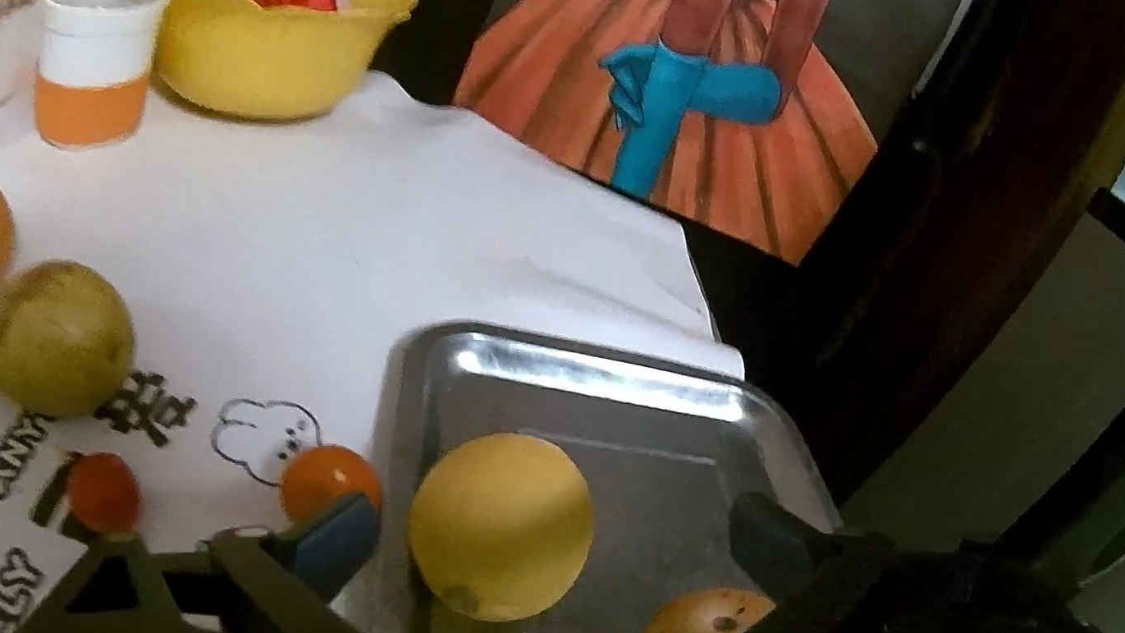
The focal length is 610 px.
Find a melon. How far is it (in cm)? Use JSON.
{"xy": [707, 628], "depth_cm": 16.8}
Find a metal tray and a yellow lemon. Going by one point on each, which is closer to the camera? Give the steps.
Metal tray: at (596, 373), depth ≈ 29.5 cm
Yellow lemon: at (502, 527), depth ≈ 16.2 cm
Comparison: 16.2 < 29.5
Answer: yellow lemon
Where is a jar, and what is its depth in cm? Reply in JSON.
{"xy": [92, 61], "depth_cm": 23.8}
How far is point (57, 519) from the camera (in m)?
0.138
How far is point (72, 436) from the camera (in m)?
0.160
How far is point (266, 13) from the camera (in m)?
0.292
